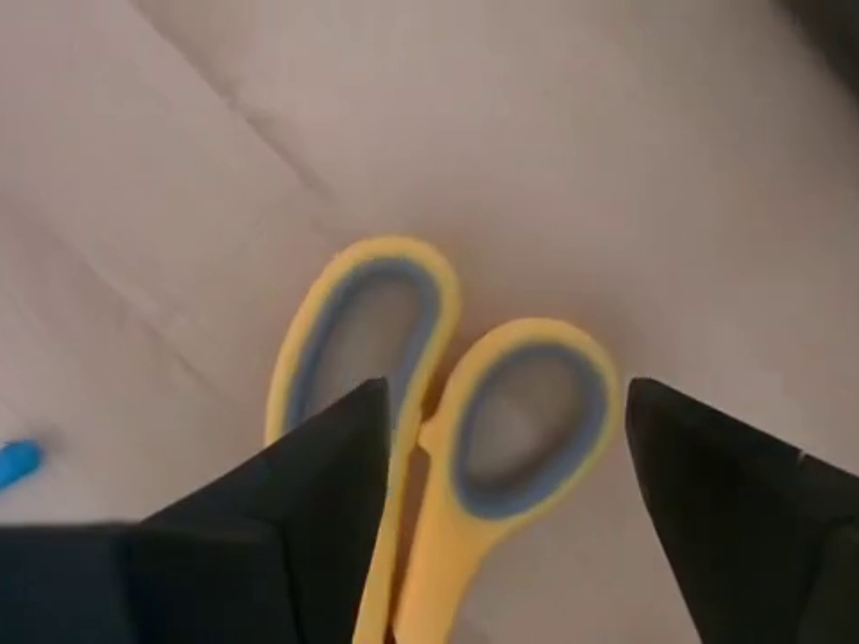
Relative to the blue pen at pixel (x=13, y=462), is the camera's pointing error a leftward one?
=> no
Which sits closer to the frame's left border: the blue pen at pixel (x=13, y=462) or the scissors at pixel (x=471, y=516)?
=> the blue pen
